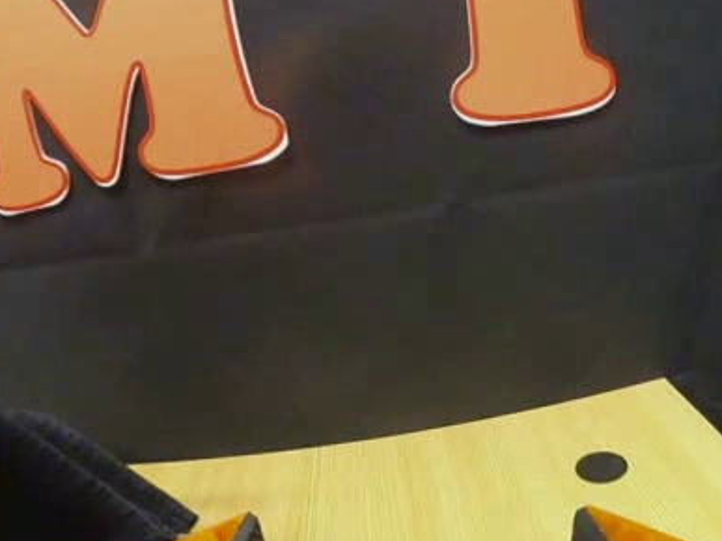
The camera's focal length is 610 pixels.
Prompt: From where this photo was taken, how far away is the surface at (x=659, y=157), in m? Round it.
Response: 0.53

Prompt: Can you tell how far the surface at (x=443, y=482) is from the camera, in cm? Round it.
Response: 58

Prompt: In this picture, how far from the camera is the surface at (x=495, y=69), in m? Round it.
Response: 0.49

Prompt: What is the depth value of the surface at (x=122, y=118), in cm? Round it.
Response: 51

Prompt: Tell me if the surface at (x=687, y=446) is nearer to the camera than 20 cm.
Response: no

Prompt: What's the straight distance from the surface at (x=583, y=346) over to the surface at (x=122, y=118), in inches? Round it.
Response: 21

